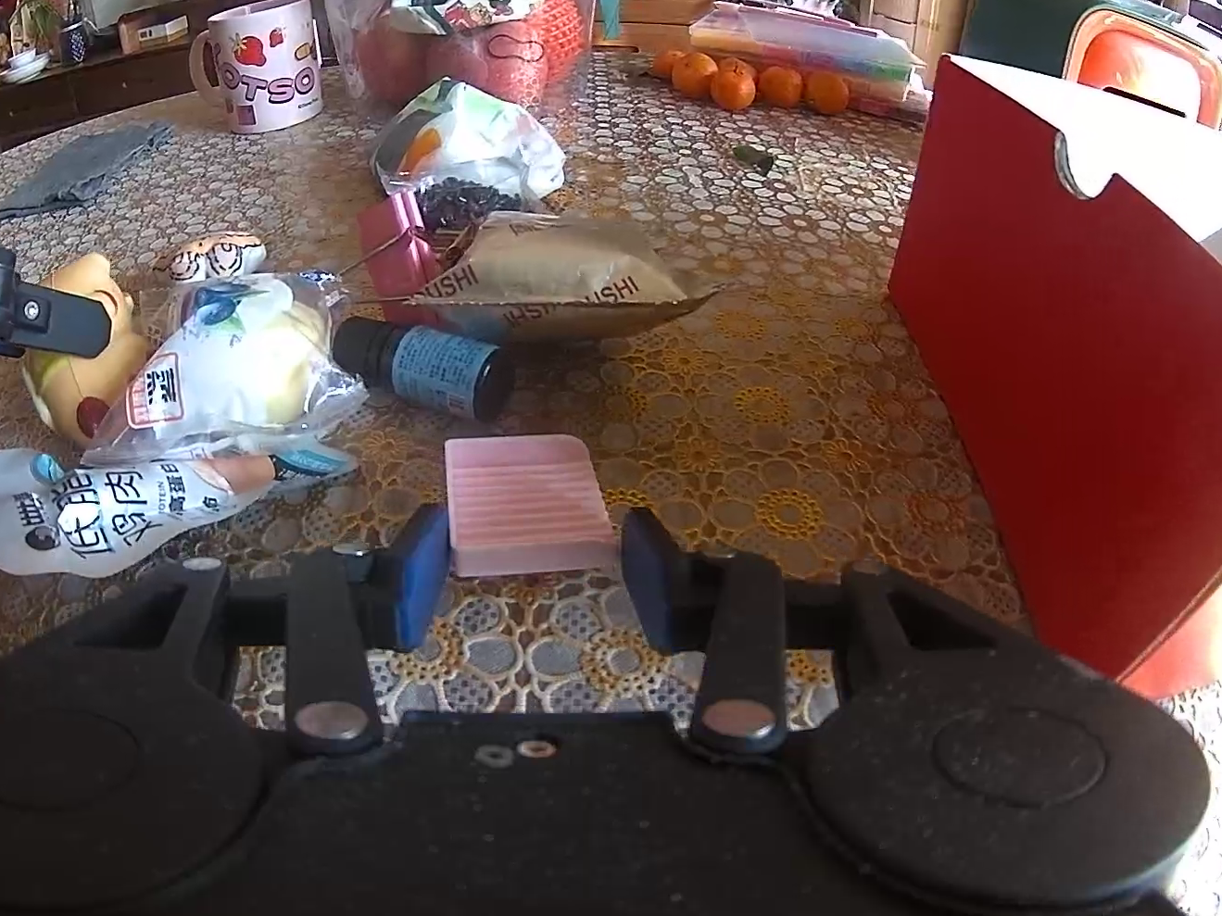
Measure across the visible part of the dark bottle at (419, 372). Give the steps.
Physical size ≈ 2.5 cm
Edge pixels: (412, 405), (430, 327)
Size in the image = √((430 − 412)² + (405 − 327)²) = 80 px
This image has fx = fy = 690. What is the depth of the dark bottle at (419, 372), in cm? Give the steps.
Distance from the camera = focal length × physical size / size in the image = 690 × 2.5 / 80 = 21.6 cm
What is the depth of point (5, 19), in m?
1.657
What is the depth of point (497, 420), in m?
0.225
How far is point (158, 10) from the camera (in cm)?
162.7
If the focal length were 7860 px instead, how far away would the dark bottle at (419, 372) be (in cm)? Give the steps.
Distance from the camera = focal length × physical size / size in the image = 7860 × 2.5 / 80 = 245.6 cm
